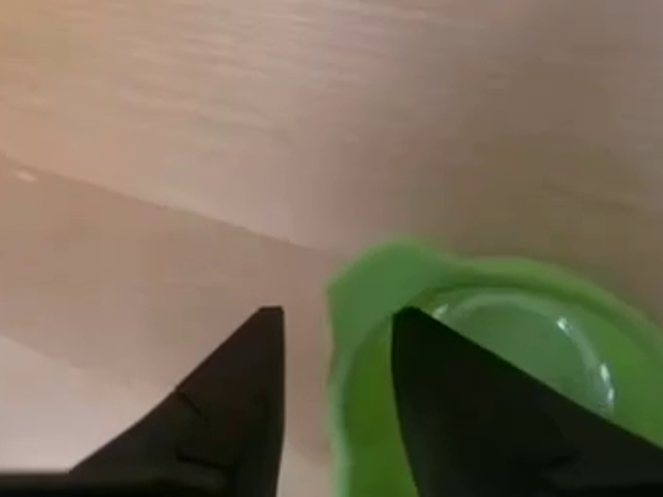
What is the depth value of the cup seen at [547, 338] (mm)?
113
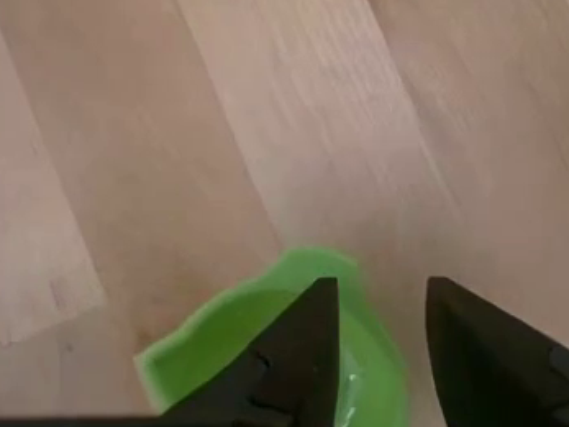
What is the depth value of the small green plastic measuring cup seen at [376, 398] (mm)?
134
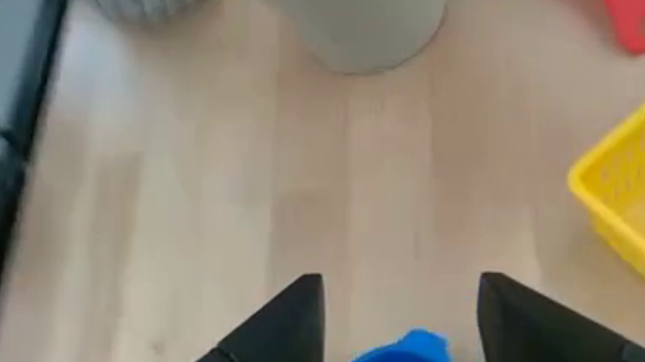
What is the depth value of the spot at [123, 196] (mm)?
359
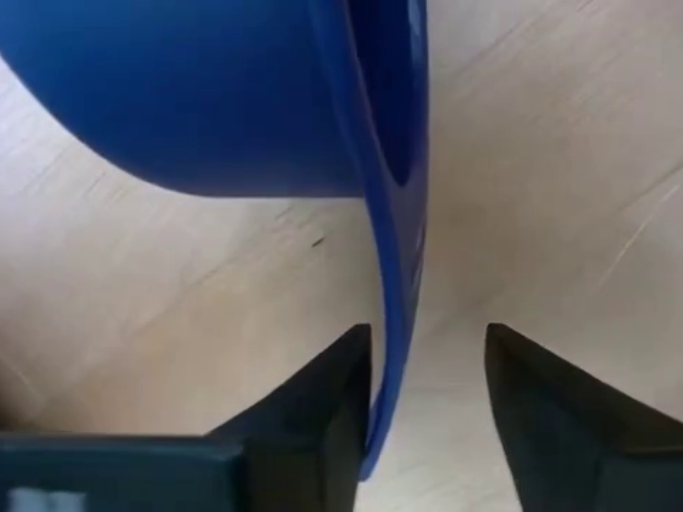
What is the depth value of the spot at [514, 292] (mm)?
112
